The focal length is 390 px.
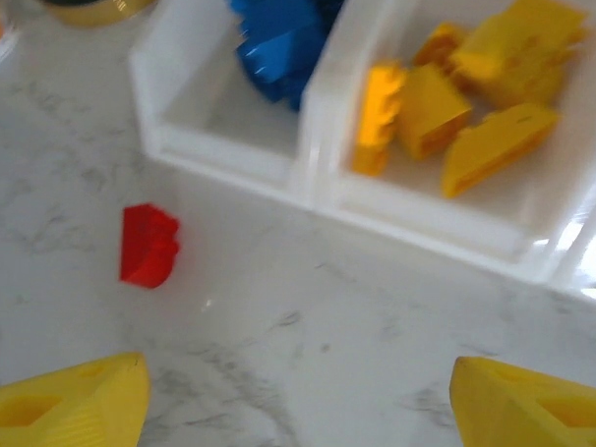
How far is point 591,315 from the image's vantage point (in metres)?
0.198

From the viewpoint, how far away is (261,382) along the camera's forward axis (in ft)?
0.729

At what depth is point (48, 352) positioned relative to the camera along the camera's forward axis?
10.10 inches

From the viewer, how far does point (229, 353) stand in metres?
0.232

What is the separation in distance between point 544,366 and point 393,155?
0.465 feet

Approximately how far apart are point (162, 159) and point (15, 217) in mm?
146

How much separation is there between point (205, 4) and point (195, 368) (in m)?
0.229

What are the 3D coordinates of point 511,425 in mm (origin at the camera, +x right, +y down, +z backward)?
(38, 36, -69)

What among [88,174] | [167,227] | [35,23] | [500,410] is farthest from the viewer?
[35,23]

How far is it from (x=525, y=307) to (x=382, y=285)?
0.076 m

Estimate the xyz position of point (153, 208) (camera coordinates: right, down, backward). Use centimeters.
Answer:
(-9.0, -0.9, -24.2)

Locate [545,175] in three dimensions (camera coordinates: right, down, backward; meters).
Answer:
(0.129, -0.025, -0.200)

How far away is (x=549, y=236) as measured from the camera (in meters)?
0.169

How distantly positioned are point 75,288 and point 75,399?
23.2cm

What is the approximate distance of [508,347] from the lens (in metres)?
0.202

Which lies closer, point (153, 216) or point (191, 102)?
point (153, 216)

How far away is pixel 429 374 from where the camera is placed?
205 mm

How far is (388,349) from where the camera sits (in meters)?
0.214

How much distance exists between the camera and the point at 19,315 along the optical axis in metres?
0.271

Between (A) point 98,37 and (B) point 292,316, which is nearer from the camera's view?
(B) point 292,316

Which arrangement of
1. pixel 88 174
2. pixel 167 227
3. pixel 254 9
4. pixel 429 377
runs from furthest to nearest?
pixel 88 174 > pixel 167 227 > pixel 254 9 > pixel 429 377

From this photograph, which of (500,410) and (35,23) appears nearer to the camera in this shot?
(500,410)

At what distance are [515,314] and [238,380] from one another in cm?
15.9
